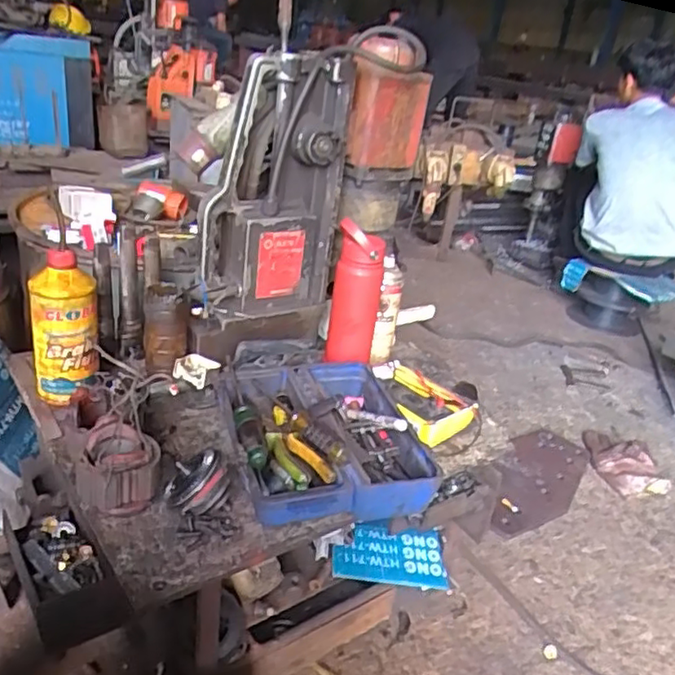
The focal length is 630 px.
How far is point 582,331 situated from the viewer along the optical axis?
7.601 ft

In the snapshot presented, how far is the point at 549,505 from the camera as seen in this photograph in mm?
1349

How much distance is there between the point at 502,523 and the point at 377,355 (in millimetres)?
445

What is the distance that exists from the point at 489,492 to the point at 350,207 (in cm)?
54.1

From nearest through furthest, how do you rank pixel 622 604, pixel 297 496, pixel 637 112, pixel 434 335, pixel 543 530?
pixel 297 496, pixel 622 604, pixel 543 530, pixel 434 335, pixel 637 112

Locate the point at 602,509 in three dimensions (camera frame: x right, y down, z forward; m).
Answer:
(0.573, 0.374, 1.372)

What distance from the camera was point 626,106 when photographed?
2397 millimetres

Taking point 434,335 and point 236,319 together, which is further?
point 434,335

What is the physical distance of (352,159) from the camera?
108.8cm

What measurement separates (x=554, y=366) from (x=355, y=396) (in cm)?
119.8

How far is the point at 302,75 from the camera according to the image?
1.033 meters

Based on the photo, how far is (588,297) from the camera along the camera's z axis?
2428 mm

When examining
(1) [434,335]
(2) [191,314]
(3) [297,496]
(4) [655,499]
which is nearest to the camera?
(3) [297,496]

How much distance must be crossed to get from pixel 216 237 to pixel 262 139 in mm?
214

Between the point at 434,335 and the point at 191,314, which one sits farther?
the point at 434,335

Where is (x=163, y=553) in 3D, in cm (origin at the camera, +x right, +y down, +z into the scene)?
(-19.1, 23.8, 69.6)

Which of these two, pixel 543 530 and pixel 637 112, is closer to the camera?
pixel 543 530

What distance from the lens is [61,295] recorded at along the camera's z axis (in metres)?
0.830

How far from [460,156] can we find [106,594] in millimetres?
2488

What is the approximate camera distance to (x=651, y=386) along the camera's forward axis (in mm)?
1958

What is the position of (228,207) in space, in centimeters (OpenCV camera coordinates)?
(-17.4, -20.8, 101.2)

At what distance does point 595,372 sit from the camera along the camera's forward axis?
2.014 meters

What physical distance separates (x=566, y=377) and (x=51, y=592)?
1.635 metres
